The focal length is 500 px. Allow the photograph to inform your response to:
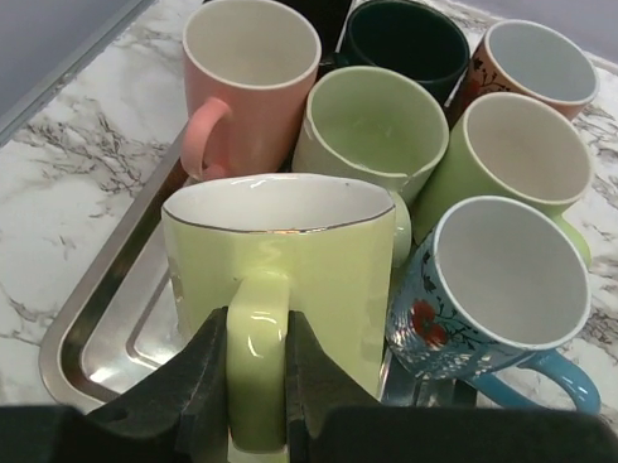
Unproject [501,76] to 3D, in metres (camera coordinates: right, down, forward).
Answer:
(0.119, -0.096, 0.319)

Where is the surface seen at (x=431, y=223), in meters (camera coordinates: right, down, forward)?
(0.079, -0.005, 0.326)

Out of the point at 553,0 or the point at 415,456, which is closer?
the point at 415,456

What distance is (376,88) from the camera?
0.328 metres

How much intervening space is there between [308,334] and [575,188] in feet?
0.770

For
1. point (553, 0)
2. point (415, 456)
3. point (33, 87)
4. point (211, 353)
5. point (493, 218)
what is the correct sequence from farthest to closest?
point (553, 0), point (33, 87), point (493, 218), point (211, 353), point (415, 456)

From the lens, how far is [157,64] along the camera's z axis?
1.367 feet

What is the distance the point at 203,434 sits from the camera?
0.079 metres

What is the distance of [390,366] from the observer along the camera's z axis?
0.312 m

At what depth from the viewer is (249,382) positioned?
115 mm

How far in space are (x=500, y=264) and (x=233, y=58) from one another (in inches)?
8.23

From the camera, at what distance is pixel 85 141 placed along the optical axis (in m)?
0.361

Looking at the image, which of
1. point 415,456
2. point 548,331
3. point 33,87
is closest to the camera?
point 415,456

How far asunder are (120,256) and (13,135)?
136mm

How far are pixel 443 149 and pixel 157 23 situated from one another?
29.6 centimetres

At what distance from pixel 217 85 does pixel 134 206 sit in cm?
10.7

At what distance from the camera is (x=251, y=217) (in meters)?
0.214

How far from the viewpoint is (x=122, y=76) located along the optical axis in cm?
40.3

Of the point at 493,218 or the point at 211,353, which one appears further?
the point at 493,218

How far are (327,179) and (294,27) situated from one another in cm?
14.6

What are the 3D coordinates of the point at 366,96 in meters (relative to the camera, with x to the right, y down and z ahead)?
(0.037, -0.088, 0.331)

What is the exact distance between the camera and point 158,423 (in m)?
0.066

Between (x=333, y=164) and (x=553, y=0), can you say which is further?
(x=553, y=0)
